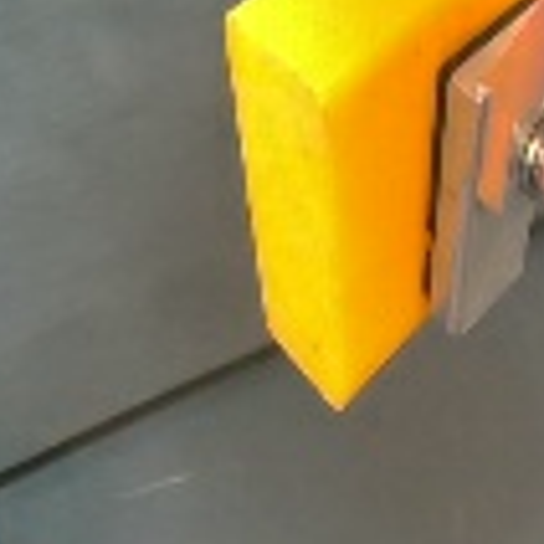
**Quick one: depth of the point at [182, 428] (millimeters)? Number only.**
345

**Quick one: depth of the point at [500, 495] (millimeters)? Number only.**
314

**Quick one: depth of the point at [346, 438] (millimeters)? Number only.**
335

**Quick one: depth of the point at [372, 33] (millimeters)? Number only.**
108

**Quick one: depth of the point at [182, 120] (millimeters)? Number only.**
342

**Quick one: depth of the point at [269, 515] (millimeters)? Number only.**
319

